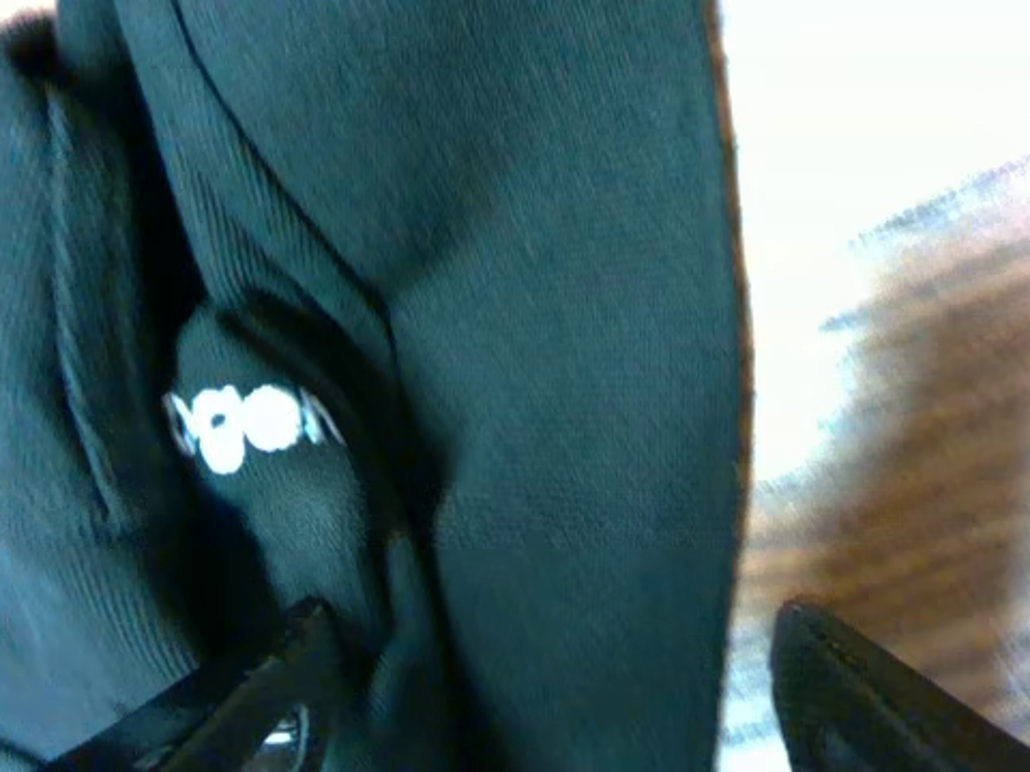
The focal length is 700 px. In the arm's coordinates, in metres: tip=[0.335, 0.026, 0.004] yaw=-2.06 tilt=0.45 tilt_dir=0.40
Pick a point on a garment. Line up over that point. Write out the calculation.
Garment: pixel (415, 172)
Spot straight below the gripper: (565, 621)
Error right in the picture ~ -0.021 m
Error up in the picture ~ 0.063 m
Picture right, in the arm's axes = (cos(yaw), sin(yaw)) = (cos(-2.06), sin(-2.06)) = (-0.470, -0.883)
Picture up, in the arm's axes = (-sin(yaw), cos(yaw)) = (0.883, -0.470)
Move = error right * picture right + error up * picture up = -0.021 * (-0.470, -0.883) + 0.063 * (0.883, -0.470) = (0.065, -0.011) m
Goal = tip + move = (0.335, 0.026) + (0.065, -0.011) = (0.400, 0.015) m
Length of the move = sqrt(0.065**2 + (-0.011)**2) = 0.066 m
Already lined up (within 0.02 m)? 0.066 >= 0.02, so no
